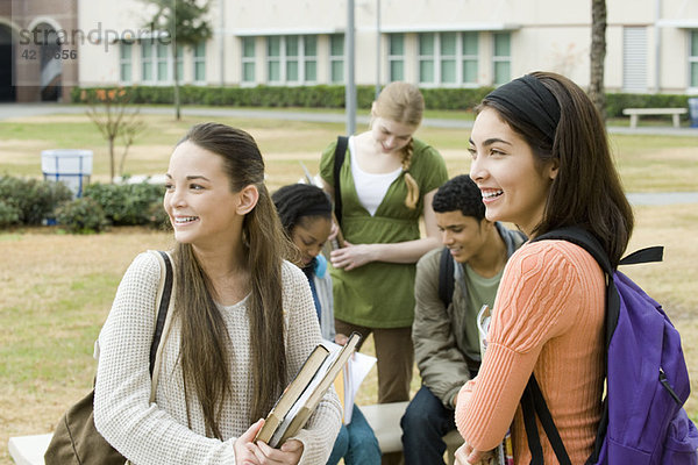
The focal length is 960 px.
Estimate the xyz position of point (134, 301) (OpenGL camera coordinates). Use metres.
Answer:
(-0.59, -0.19, -2.62)

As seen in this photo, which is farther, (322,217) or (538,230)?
(322,217)

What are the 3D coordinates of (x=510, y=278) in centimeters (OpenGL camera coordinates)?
(34, -10, -205)

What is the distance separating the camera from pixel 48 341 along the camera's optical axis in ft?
25.3

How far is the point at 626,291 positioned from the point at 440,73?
39707mm

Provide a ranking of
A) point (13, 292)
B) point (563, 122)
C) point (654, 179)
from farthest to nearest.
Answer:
point (654, 179)
point (13, 292)
point (563, 122)

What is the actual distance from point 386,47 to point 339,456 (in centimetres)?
3910

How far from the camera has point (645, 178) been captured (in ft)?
62.8

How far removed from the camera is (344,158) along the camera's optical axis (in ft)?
15.9

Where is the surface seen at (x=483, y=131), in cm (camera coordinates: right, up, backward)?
(30, 23, -216)

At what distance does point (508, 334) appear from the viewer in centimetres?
203

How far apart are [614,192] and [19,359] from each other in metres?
6.01

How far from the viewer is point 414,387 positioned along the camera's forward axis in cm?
657

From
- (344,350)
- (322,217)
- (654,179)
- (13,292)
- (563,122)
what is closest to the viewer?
(563,122)

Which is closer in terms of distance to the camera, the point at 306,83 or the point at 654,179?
the point at 654,179

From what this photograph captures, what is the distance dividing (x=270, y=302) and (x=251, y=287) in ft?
0.27

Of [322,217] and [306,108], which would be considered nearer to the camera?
[322,217]

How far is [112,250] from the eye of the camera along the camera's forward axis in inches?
460

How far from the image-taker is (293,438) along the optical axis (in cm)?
266

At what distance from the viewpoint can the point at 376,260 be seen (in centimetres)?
479

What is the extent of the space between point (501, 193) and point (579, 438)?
0.57m

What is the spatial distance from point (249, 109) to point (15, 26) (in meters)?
10.0

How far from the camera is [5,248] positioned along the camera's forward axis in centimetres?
1169
